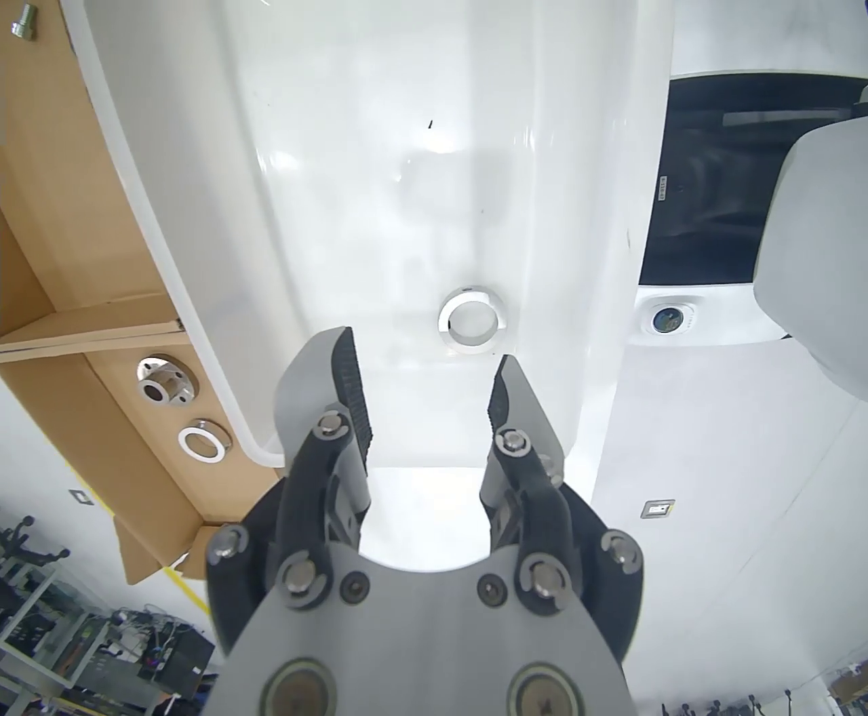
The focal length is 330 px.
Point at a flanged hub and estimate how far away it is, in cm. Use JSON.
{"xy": [163, 387], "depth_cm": 28.2}
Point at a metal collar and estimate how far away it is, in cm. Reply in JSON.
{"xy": [470, 321], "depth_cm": 24.2}
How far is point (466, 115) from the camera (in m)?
0.183
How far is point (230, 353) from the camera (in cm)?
19.0
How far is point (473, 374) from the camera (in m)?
0.273
